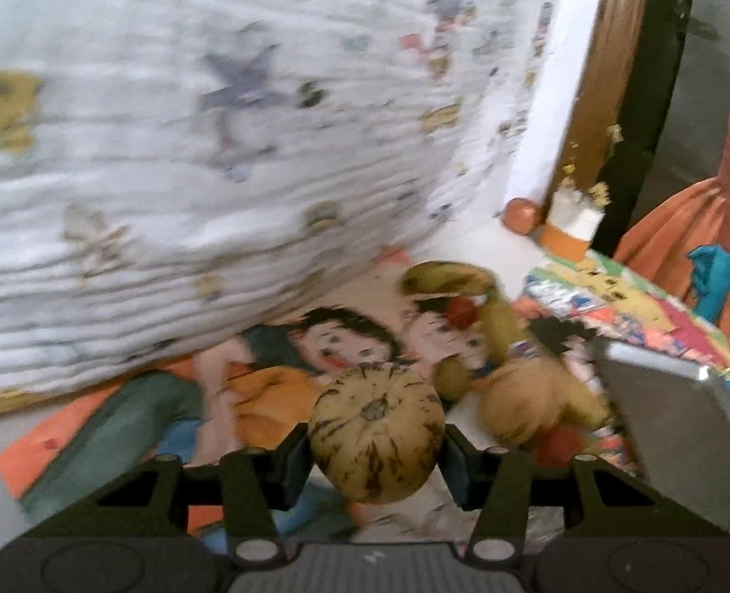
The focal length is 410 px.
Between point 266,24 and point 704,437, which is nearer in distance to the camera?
point 266,24

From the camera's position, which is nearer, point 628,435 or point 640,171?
point 628,435

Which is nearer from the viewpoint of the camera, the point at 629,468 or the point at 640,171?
the point at 629,468

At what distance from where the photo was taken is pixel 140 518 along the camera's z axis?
0.060 metres

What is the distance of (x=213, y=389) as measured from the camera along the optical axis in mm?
211

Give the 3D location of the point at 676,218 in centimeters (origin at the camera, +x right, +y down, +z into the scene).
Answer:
(67.2, -19.0, 67.5)

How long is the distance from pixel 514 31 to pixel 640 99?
1.720 feet

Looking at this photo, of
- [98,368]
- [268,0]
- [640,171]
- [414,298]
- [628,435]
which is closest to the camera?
[268,0]

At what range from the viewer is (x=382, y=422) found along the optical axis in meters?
0.117

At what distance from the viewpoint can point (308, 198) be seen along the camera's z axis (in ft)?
0.717

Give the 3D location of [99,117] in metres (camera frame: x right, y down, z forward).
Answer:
(-0.094, -0.066, 0.111)

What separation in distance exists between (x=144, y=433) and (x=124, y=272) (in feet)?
0.271

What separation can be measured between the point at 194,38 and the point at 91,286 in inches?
4.15

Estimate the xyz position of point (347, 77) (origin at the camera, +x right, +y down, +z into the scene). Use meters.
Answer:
(-0.010, -0.119, 0.196)

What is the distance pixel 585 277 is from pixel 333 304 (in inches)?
16.85

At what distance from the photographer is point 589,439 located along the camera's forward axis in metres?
0.213

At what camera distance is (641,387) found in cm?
31.2

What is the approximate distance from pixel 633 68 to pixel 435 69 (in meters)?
0.725

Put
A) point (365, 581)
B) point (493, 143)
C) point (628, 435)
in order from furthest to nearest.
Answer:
1. point (493, 143)
2. point (628, 435)
3. point (365, 581)

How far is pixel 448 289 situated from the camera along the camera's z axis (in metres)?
0.379

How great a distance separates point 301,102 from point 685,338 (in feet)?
1.861

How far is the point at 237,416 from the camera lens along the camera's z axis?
0.201 meters

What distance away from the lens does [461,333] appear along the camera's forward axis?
1.084ft
